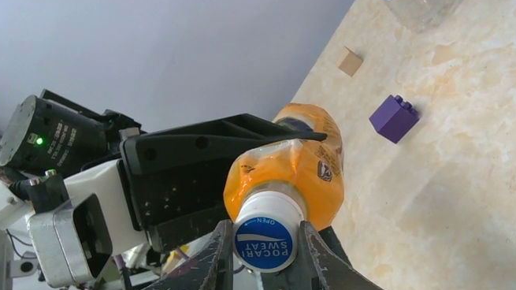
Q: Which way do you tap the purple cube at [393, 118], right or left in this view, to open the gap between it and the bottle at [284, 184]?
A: right
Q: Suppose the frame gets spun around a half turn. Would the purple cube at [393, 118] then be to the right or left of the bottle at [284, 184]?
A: left
